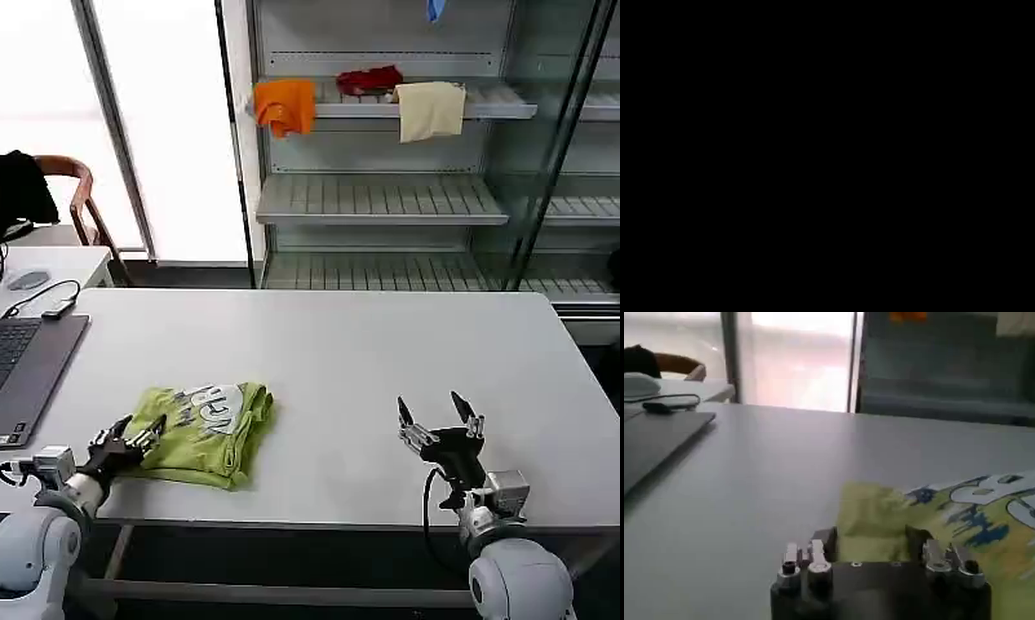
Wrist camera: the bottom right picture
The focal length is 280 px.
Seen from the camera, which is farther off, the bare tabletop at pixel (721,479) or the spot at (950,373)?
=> The more distant is the spot at (950,373).
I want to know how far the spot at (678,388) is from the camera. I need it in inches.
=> The spot at (678,388) sits about 26.4 in away.
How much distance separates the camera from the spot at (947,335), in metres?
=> Depth: 1.310 m.
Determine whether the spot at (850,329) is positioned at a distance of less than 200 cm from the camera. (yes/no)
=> yes
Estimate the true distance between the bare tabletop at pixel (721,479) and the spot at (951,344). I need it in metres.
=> approx 1.398 m
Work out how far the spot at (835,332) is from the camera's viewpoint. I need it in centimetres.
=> It's about 152.9 cm away.
